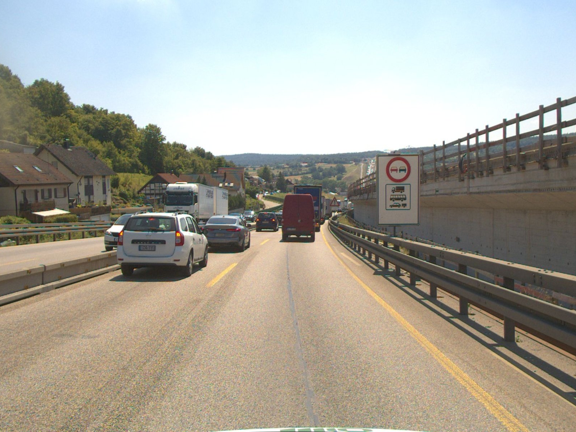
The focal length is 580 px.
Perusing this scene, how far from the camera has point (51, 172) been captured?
7971 cm

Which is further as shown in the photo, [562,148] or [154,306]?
[562,148]

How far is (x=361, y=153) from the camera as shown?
16.9 meters

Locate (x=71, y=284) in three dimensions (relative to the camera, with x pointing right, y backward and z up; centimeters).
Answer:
(-469, -1266, -143)

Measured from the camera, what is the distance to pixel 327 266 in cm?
1785

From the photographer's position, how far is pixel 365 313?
9.36 meters

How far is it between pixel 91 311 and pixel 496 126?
49.9ft

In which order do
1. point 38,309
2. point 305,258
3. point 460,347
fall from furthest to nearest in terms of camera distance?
point 305,258 → point 38,309 → point 460,347

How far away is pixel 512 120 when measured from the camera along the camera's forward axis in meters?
18.3

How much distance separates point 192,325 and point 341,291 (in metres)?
4.51

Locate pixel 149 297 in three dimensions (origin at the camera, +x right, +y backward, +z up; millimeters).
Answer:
(-2610, -10970, -1470)

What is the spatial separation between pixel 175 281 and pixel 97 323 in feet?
16.8

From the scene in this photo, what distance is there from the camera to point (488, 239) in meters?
24.0

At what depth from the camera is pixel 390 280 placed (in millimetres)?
14142

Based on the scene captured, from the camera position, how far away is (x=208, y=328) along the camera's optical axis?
799 cm

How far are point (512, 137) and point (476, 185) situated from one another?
13.4 ft

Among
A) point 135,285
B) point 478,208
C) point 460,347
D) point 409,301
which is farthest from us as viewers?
point 478,208

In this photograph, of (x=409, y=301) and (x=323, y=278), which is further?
(x=323, y=278)

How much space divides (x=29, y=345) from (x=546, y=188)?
559 inches

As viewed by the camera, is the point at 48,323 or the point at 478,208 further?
the point at 478,208

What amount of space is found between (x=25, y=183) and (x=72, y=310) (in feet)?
222

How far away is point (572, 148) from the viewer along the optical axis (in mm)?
14868

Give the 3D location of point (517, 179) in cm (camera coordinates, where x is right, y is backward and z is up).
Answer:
(724, -1823, 110)
